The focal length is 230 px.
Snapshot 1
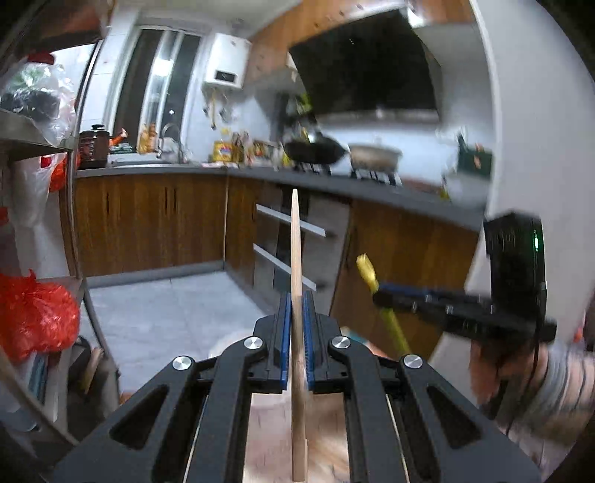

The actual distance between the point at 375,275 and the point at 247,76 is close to 1884 mm.
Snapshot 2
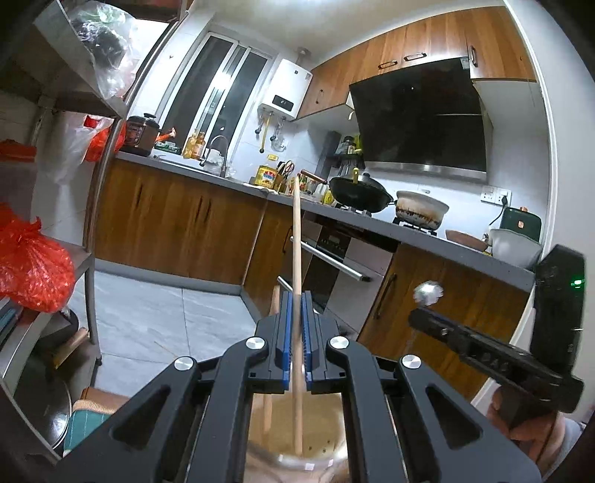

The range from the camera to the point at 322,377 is 71 mm.
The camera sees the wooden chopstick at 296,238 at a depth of 162 mm.
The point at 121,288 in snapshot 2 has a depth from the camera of 1081 mm.
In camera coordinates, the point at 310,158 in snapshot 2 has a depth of 1913 mm.
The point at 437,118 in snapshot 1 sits 827 mm from the camera.
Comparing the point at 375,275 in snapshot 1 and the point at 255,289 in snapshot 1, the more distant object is the point at 255,289 in snapshot 1.
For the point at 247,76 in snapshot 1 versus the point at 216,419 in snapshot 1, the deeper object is the point at 247,76 in snapshot 1.
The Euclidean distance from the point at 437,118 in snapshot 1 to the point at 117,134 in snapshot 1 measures 2297 mm.
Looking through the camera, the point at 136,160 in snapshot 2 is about 1045 mm away.
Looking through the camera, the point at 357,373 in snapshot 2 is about 65 mm away.
